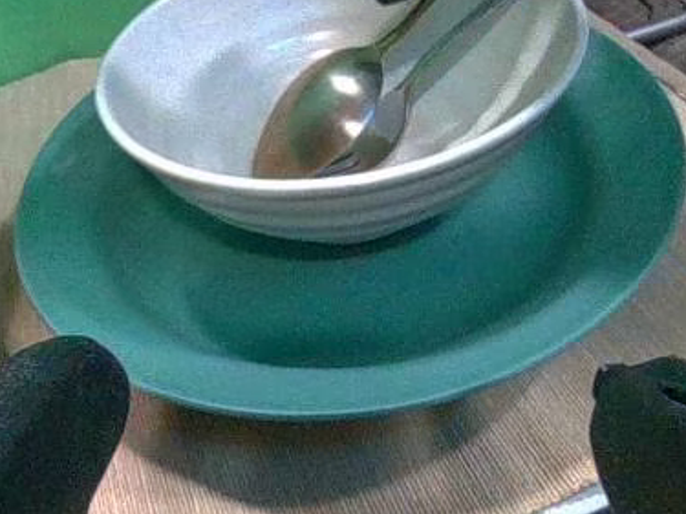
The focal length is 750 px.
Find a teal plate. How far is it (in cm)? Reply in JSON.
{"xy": [343, 286], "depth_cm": 25.0}
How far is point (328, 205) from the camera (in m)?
0.20
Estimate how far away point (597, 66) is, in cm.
26.6
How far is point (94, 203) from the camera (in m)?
0.27
